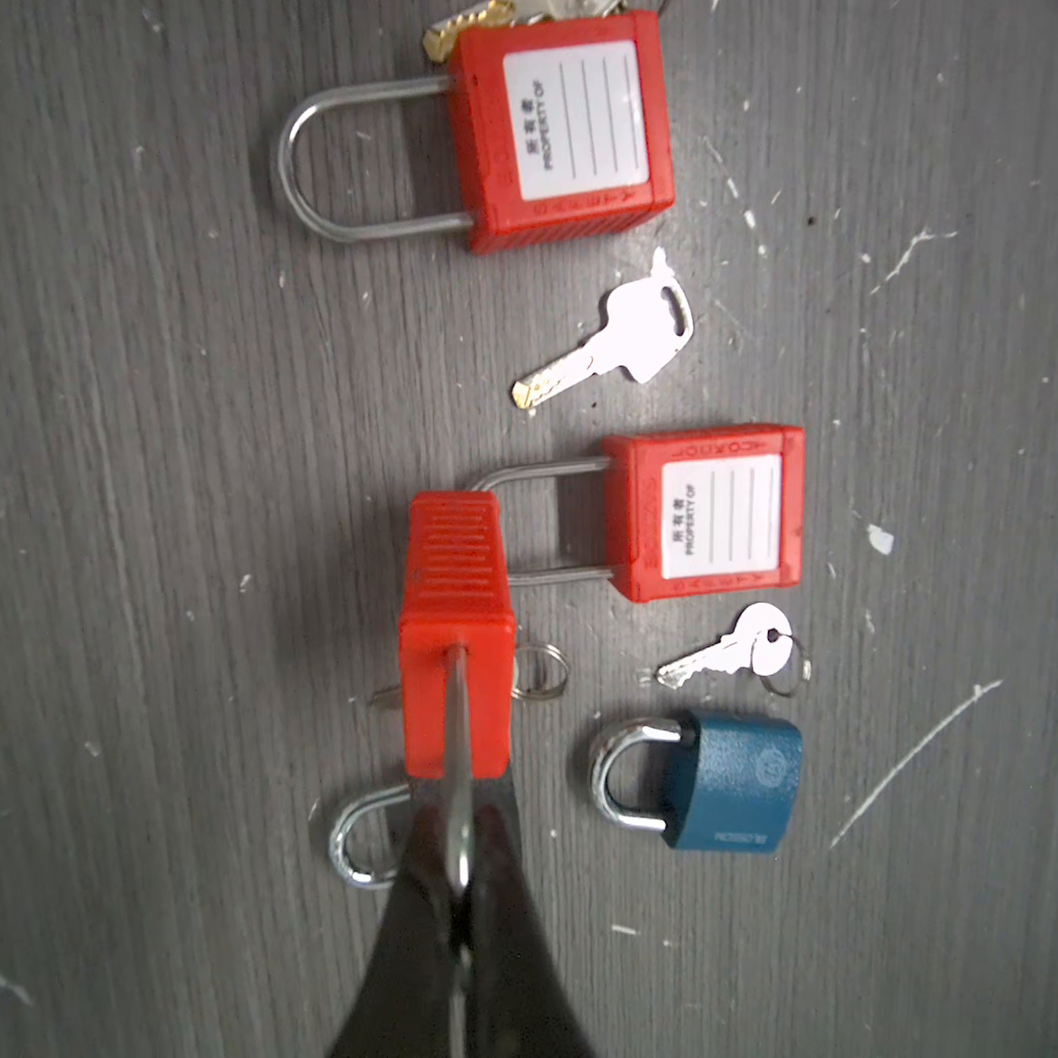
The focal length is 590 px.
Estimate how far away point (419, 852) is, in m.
0.082
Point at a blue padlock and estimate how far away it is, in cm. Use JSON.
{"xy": [735, 758], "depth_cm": 16.7}
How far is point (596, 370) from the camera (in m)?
0.156
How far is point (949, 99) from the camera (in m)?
0.167
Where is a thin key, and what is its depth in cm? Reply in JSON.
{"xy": [647, 328], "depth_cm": 15.8}
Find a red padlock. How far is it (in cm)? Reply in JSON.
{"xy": [700, 490], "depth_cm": 14.6}
